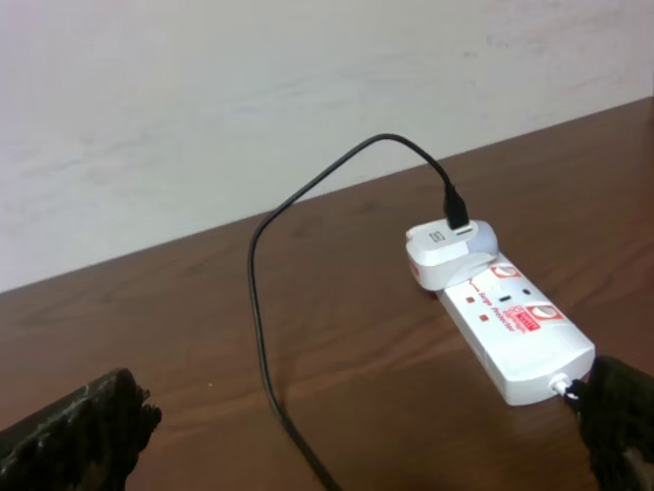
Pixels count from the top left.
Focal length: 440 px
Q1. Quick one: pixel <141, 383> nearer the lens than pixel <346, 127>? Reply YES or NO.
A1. YES

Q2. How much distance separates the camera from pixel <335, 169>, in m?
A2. approximately 0.607 meters

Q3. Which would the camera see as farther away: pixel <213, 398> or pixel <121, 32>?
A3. pixel <121, 32>

